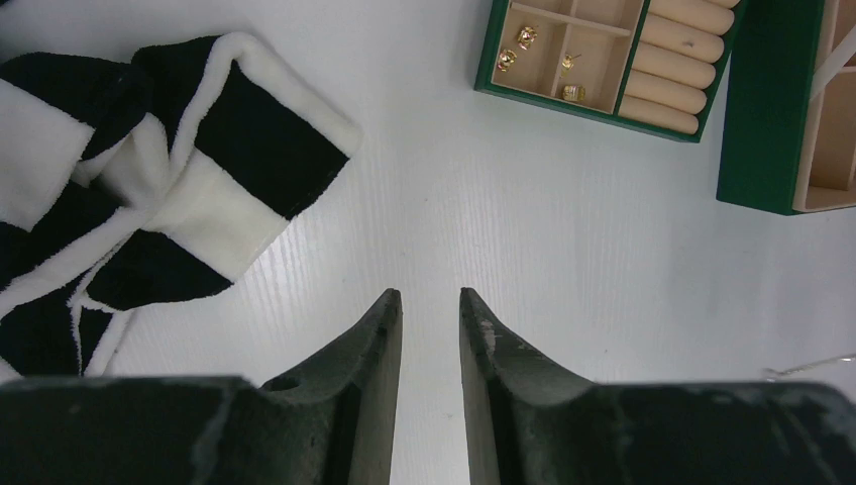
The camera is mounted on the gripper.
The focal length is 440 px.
Moving the cloth near (171,151) toward the green case near (486,86): is that a move to the left or to the right in this view? Right.
Pretend the robot grabs the cloth near (171,151) and brings it to the box near (593,29). Does the gripper carry it left or right in the frame? Right.
On the screen, which way vertically is the box near (593,29) from the cloth near (171,151)? Up or down? Up.
